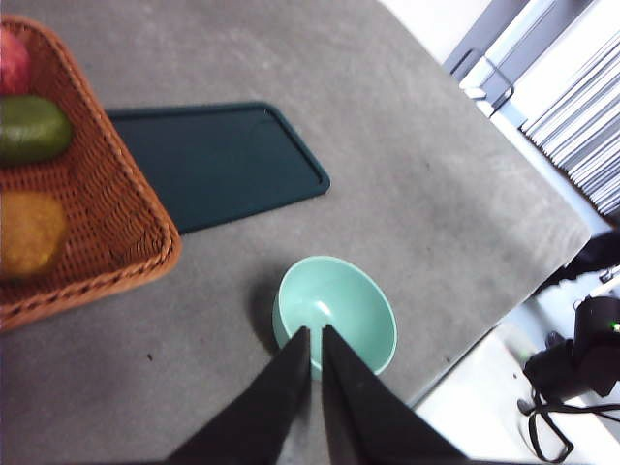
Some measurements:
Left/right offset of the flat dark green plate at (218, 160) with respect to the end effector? left by 11 cm
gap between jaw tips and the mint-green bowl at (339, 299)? 33 cm
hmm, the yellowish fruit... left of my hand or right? left
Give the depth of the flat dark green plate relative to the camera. 50 cm
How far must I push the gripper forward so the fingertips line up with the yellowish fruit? 18 cm
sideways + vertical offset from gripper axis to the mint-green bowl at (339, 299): right by 2 cm; down by 15 cm
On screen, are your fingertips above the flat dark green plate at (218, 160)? no
